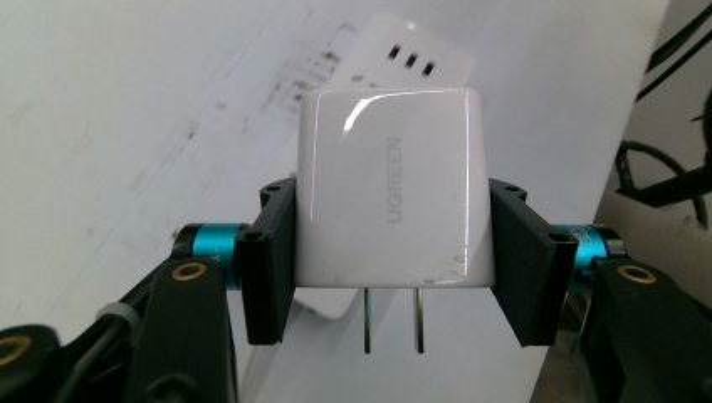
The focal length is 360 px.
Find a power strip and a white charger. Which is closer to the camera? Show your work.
Power strip: at (402, 57), depth: about 26.5 cm
White charger: at (393, 230), depth: about 9.4 cm
Depths: 9.4 < 26.5
Closer to the camera: white charger
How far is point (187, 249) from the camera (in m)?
0.08
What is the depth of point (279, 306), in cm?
8.1
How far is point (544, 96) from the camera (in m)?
0.30
